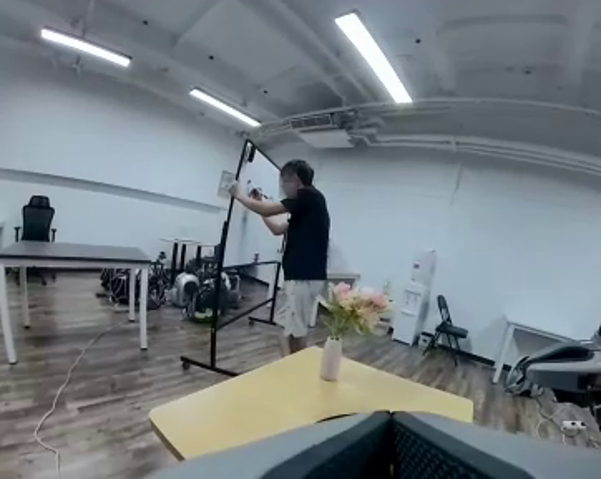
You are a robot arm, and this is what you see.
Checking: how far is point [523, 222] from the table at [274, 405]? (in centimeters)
364.2
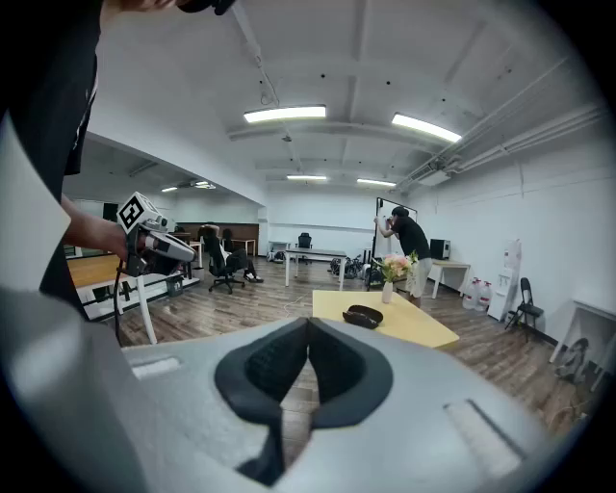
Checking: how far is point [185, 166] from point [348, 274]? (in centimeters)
450.1
